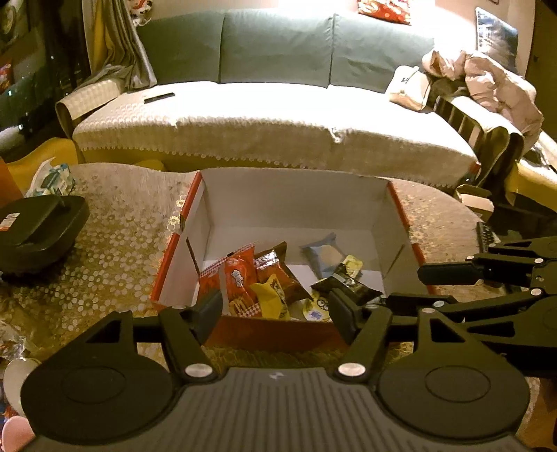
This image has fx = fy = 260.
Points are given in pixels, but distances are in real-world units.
Point (125, 76) and point (334, 105) sit about 1276 mm from each other.
Measured from the camera, point (334, 105) is 1053 mm away.
The depth of point (221, 237) is 408 mm.
The scene depth at point (94, 118) is 1007 mm.
Along the camera's viewing axis, point (125, 76) is 1210 mm out.
The depth of point (162, 45) is 1189 mm.
The z-distance from the camera to point (91, 110) is 1060 mm.
Measured in 3D, the distance from point (91, 110) to point (162, 45) is 591 mm.
